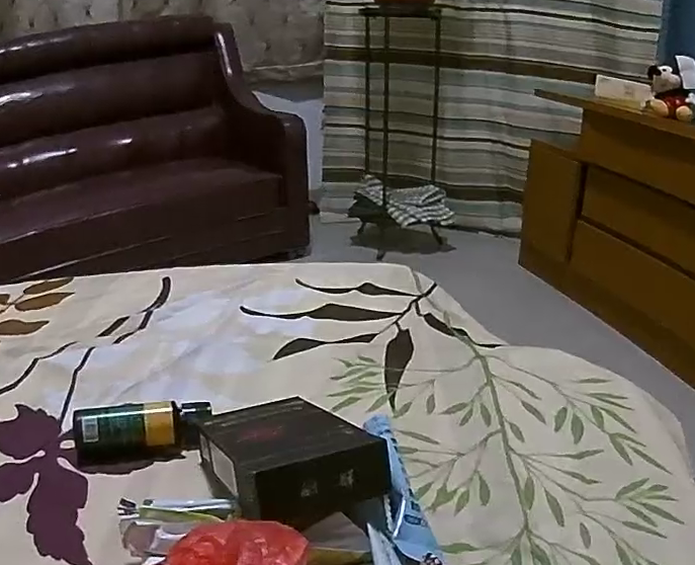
How far does the point at (523, 34) lie from the point of view of this shot? Round it. 232 cm or so.
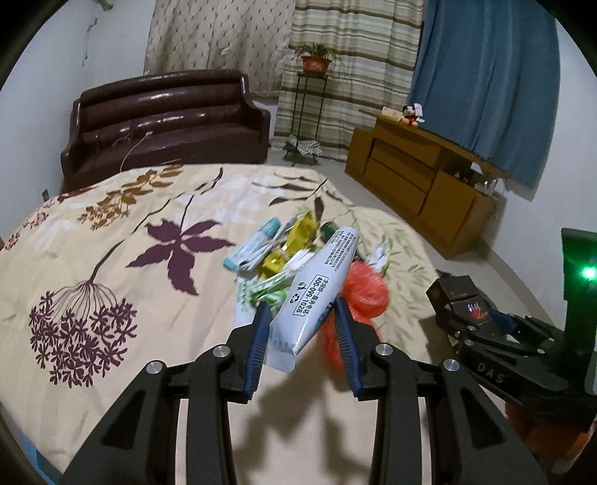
How far does the point at (477, 168) lie from the point of view of this shot? Round it. 140 cm or so.
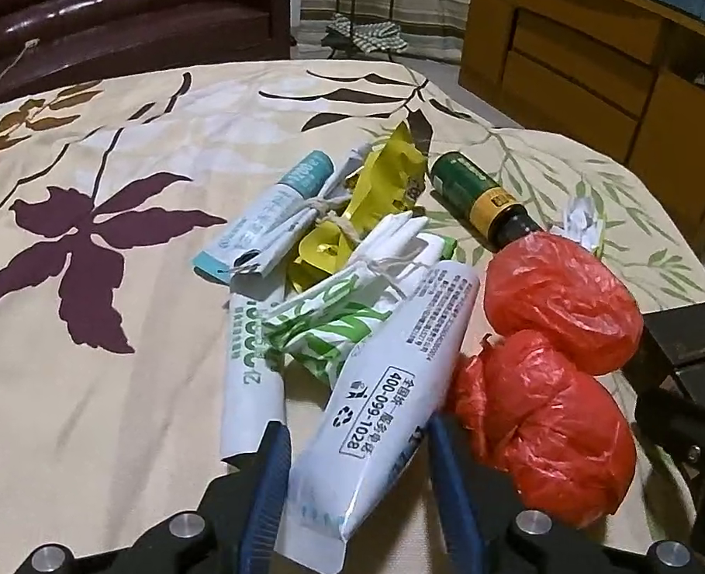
How far does the point at (587, 476) lie from the point of view of this shot? Round it. 10 cm or so.
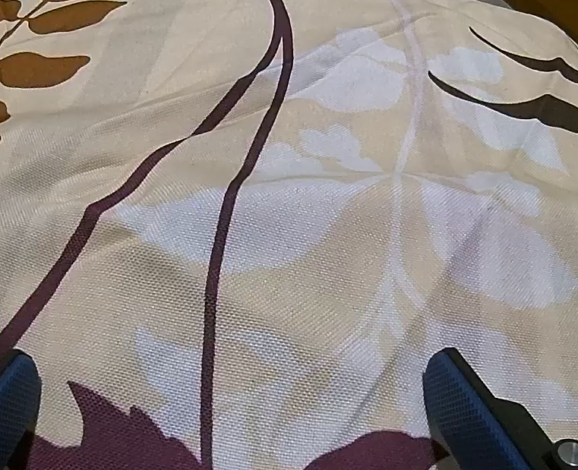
How far does the point at (296, 43) lie from the point of view of this shot? Round it. 22 cm or so.
